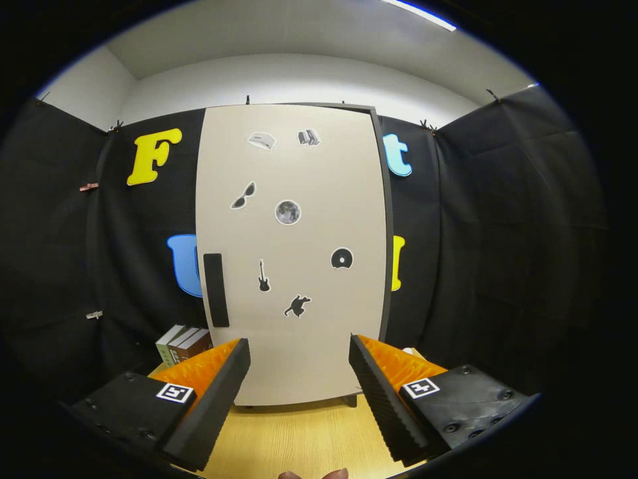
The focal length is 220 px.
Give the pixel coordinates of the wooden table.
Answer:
(292, 439)

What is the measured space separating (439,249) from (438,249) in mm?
12

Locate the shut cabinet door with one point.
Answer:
(292, 252)

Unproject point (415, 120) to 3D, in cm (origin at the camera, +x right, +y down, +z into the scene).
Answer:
(65.7, -89.9, 113.7)

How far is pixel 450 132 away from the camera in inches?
38.20

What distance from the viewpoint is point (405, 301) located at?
116.0 centimetres

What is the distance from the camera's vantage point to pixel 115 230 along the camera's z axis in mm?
648

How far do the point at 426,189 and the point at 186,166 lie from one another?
1246mm

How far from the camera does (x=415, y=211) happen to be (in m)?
1.130

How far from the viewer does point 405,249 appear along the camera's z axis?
44.52 inches

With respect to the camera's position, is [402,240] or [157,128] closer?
[157,128]

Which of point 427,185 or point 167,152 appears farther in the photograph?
point 427,185

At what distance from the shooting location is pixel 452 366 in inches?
35.01

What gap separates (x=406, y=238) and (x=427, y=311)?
56.8 cm

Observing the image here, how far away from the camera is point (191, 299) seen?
0.804 meters

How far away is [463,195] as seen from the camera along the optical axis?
99.1cm

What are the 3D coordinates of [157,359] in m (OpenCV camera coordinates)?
(-0.843, 0.736, 0.747)

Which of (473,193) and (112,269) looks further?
(473,193)

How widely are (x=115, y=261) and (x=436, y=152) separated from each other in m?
1.901
